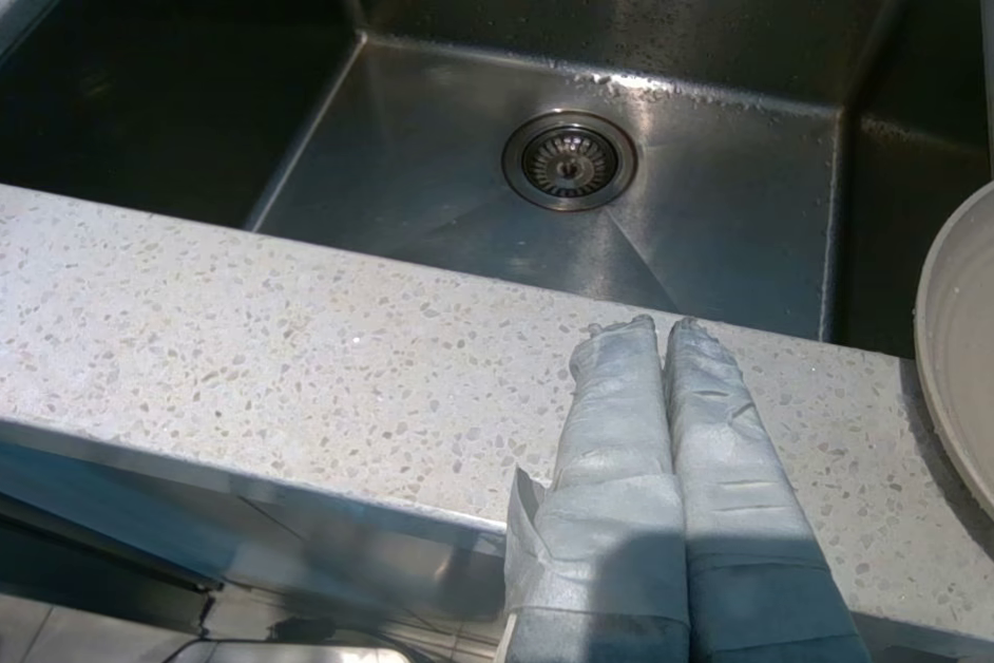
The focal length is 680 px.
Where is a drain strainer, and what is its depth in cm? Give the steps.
Location: (568, 151)
Edge pixels: (503, 161), (634, 161)
Apparent size = 634 - 503 = 131 px
Actual size: about 11.3 cm
Depth = focal length * actual size / apparent size = 680 * 11.3 / 131 = 58.7 cm
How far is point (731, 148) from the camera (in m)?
0.59
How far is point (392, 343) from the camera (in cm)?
25.0
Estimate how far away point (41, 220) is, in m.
0.27
